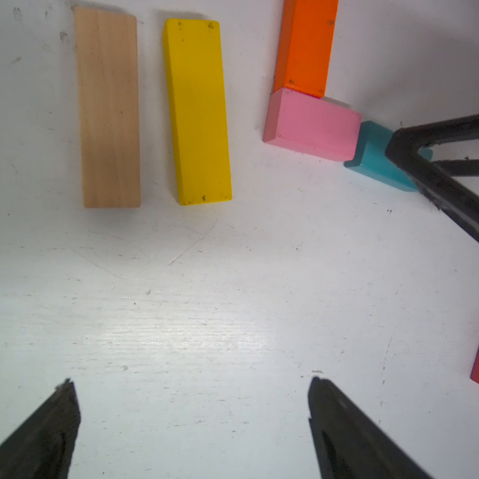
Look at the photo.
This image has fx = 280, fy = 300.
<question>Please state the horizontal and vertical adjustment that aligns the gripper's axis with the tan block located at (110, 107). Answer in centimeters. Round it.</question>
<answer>Move 5 centimeters left and 8 centimeters up.</answer>
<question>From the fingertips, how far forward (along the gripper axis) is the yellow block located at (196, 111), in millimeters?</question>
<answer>Approximately 103 millimeters.</answer>
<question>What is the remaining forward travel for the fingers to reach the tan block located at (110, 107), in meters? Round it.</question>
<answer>Estimated 0.09 meters.</answer>
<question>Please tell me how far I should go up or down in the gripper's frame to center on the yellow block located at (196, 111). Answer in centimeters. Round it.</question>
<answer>You'd move 7 centimeters up.</answer>
